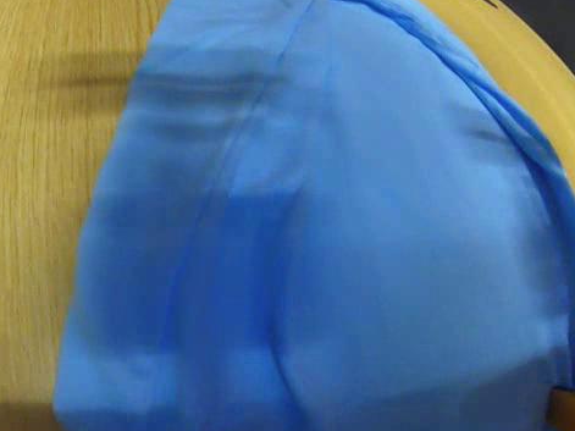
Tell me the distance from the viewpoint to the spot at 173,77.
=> about 185 millimeters
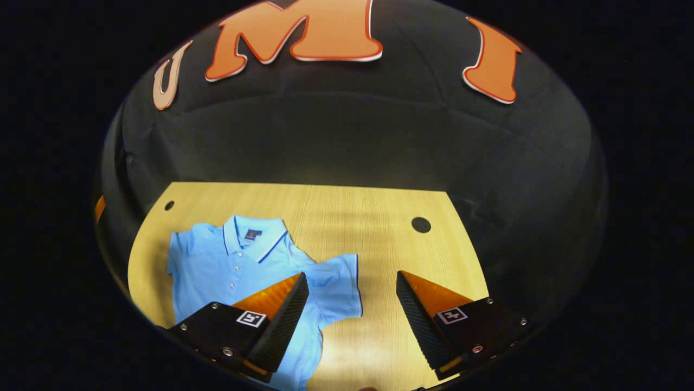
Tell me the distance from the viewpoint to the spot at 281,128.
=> about 313 millimeters
